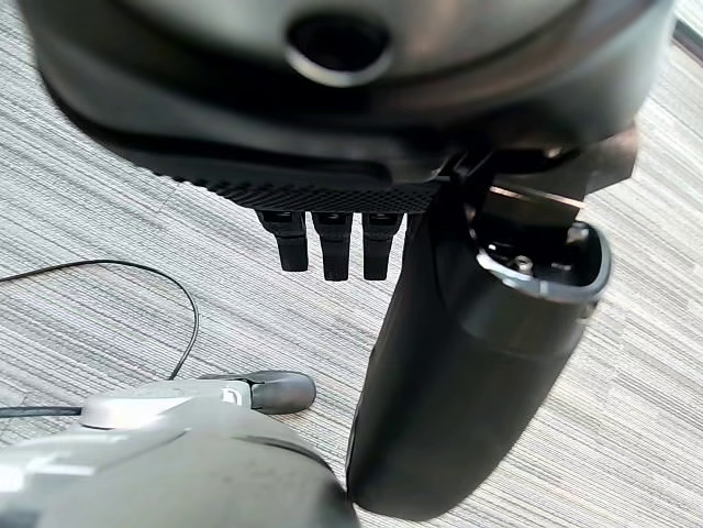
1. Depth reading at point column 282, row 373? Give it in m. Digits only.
0.567
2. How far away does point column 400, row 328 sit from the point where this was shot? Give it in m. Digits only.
0.075
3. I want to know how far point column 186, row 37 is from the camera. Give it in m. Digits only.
0.044
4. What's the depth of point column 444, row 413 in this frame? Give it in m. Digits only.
0.070
